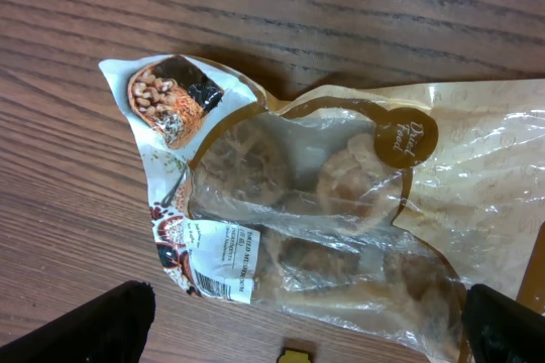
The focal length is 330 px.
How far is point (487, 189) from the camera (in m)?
0.112
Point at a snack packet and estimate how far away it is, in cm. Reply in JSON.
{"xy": [348, 201], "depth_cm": 13.3}
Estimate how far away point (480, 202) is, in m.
0.114
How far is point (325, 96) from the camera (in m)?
0.124
